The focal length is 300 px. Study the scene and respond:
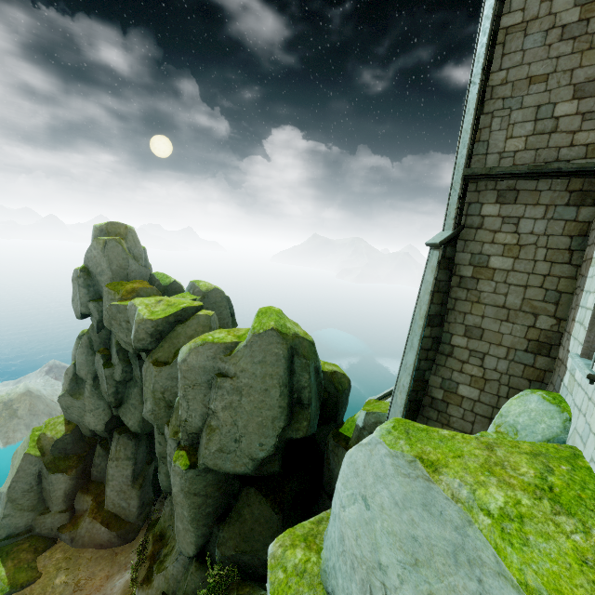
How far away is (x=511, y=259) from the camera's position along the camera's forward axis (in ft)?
27.0

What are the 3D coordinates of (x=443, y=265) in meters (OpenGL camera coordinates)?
(4.41, 0.97, -8.96)

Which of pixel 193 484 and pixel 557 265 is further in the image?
pixel 193 484

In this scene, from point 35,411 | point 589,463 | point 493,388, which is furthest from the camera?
point 35,411

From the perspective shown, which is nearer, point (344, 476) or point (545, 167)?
point (344, 476)

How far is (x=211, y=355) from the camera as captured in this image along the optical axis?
10.4 meters

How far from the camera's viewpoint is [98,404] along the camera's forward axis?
1934cm

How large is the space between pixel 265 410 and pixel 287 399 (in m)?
0.84

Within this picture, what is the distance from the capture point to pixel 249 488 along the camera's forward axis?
10602mm

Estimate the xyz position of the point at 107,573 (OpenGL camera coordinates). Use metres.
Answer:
(-11.07, -16.06, -17.33)

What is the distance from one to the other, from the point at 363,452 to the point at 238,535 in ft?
24.8

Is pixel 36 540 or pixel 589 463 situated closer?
pixel 589 463

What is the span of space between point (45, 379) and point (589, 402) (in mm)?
70499

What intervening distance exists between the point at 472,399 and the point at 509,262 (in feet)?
13.5

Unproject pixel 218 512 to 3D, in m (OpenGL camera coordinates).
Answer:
(-2.94, -7.96, -11.01)

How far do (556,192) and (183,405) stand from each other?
42.6 feet

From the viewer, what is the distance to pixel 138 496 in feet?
64.0

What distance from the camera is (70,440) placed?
67.2 ft

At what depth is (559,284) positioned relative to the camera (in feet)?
25.3

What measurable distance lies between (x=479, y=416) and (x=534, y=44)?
10.1m

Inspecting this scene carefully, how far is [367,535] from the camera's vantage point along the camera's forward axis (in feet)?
15.4

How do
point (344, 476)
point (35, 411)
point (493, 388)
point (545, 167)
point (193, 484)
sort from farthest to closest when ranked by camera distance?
point (35, 411) > point (193, 484) > point (493, 388) > point (545, 167) > point (344, 476)

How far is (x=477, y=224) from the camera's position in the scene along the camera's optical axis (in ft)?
28.2
